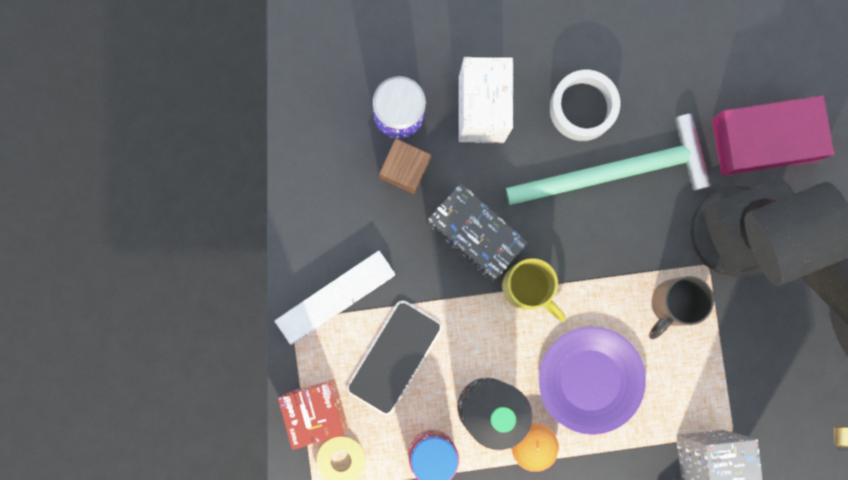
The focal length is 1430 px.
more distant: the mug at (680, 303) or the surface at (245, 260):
surface at (245, 260)
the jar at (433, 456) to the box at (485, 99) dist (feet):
1.6
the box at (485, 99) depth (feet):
6.5
